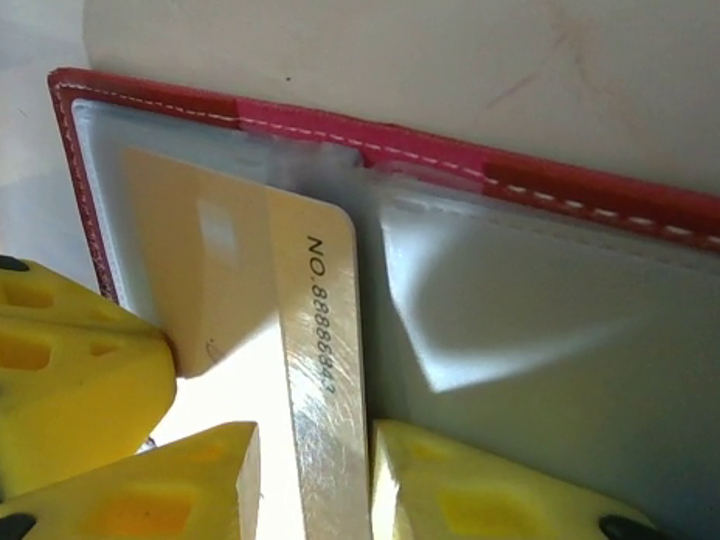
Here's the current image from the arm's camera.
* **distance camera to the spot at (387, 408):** 3.5 inches
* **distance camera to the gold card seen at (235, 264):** 3.7 inches
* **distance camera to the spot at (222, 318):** 4.1 inches
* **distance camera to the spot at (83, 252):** 6.1 inches
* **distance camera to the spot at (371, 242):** 3.0 inches
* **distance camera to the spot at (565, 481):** 2.9 inches
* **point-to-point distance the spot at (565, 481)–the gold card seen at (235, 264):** 2.1 inches
